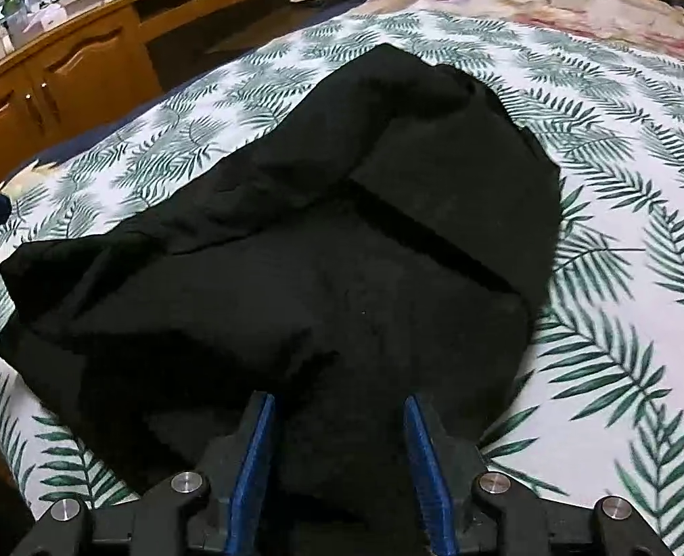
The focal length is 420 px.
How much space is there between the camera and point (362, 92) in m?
0.19

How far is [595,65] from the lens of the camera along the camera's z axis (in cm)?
54.9

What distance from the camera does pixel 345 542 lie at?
4.21 inches

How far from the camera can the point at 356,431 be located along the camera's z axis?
119 mm

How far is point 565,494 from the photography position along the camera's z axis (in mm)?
157

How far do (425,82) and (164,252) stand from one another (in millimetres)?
157

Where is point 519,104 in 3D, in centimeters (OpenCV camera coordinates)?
(21.7, -21.5, 45.2)

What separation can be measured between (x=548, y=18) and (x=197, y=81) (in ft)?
2.79

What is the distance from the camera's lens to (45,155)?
555 mm

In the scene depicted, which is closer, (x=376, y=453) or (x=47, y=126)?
(x=376, y=453)

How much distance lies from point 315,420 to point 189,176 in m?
0.38

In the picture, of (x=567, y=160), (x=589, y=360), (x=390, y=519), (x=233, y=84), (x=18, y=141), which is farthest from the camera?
(x=18, y=141)

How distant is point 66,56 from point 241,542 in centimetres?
124.0

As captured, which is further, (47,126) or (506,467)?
(47,126)

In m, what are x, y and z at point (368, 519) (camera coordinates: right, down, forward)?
(0.008, 0.070, 0.108)

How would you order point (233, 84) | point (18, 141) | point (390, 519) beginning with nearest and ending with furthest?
point (390, 519), point (233, 84), point (18, 141)

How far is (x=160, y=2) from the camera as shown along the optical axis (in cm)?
105.1

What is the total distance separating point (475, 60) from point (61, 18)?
1.11 m

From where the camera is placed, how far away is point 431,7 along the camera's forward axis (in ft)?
3.08

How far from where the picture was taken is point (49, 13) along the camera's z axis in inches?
31.21

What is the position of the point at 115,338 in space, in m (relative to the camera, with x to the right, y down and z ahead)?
(-0.082, 0.021, 0.135)

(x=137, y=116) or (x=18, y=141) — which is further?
(x=18, y=141)

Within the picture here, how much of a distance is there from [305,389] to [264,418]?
0.095 feet
